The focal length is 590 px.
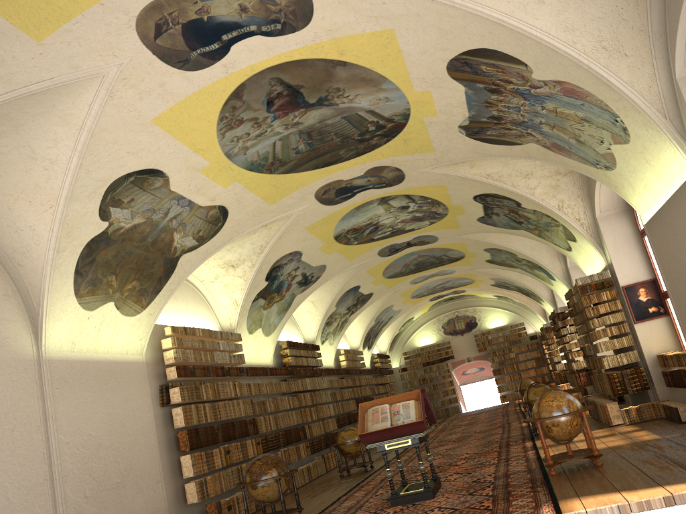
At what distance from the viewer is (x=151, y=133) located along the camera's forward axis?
10137 millimetres

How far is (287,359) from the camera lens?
70.9 feet

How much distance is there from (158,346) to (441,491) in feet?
25.0

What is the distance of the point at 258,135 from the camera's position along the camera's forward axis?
11687 mm

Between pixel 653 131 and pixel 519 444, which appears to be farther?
pixel 519 444

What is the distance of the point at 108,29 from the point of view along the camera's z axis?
25.6ft

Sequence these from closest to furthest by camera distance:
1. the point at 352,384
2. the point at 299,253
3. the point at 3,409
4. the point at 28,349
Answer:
1. the point at 3,409
2. the point at 28,349
3. the point at 299,253
4. the point at 352,384

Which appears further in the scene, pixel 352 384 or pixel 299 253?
pixel 352 384

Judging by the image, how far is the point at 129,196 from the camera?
11132 mm

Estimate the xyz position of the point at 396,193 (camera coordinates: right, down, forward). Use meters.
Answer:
(1.54, -2.15, 17.01)

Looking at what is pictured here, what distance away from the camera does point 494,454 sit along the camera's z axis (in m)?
14.9

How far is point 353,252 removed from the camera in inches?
850

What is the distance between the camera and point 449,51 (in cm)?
944

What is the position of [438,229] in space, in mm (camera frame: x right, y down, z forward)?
(3471, -1419, 21599)

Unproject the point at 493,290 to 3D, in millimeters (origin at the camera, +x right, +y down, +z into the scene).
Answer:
(9567, 1396, 37783)

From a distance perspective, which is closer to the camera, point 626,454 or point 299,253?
point 626,454

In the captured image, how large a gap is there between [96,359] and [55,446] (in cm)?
214

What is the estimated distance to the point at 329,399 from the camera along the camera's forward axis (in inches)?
968

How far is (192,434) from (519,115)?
9893 millimetres

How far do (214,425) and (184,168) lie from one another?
678 centimetres

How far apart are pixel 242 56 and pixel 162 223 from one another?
4.60 m

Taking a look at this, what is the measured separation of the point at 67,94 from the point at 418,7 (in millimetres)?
5169

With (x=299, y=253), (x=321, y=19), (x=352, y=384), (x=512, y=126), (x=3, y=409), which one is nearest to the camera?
(x=321, y=19)
